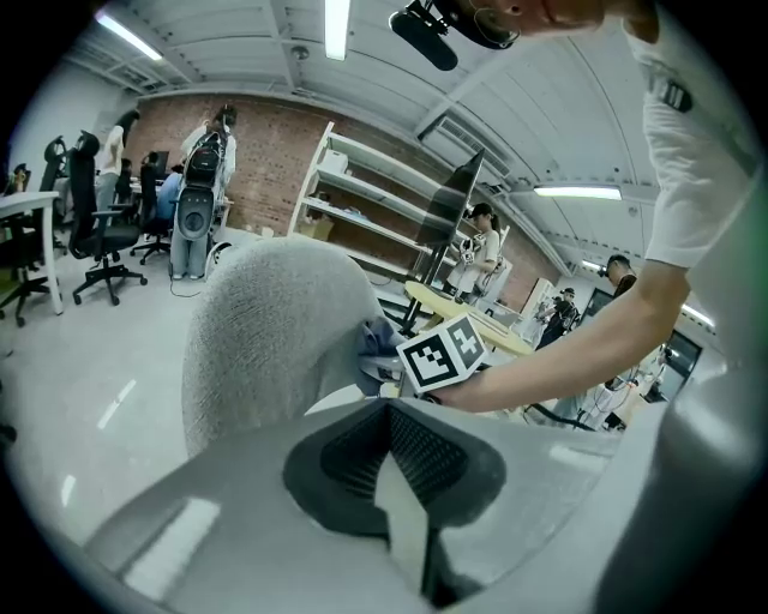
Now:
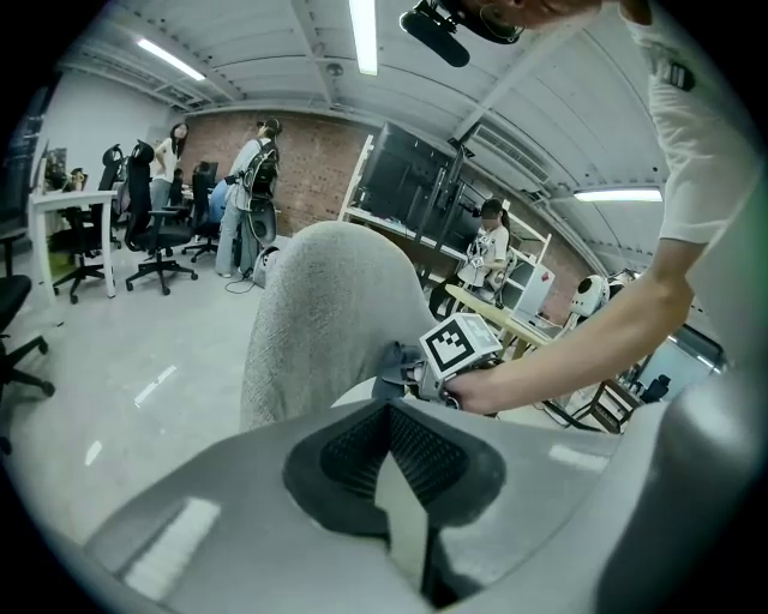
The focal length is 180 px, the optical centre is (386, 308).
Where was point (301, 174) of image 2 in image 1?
[257, 162]
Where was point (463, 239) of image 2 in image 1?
[423, 229]
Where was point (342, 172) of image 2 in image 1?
[300, 159]
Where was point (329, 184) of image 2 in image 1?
[286, 172]
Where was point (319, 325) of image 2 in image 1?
[262, 362]
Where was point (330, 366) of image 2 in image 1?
[283, 395]
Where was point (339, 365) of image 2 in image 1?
[293, 391]
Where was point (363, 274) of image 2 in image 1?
[308, 293]
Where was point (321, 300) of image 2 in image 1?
[259, 336]
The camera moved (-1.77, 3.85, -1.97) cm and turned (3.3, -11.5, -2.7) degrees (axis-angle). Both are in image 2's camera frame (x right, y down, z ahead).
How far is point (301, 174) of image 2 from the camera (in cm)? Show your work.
Match in image 1: (257, 162)
Lens distortion: too large to triangulate
Depth by eye ≈ 226.1 cm
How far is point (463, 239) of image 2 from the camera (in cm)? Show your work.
Match in image 1: (423, 229)
Lens distortion: small
With the camera's turn undone = (423, 229) rotated by (-3.3, 11.5, 2.7) degrees = (465, 239)
Disparity in x = 465 − 463 = 2 px, too small to triangulate
Depth by eye ≈ 155.3 cm
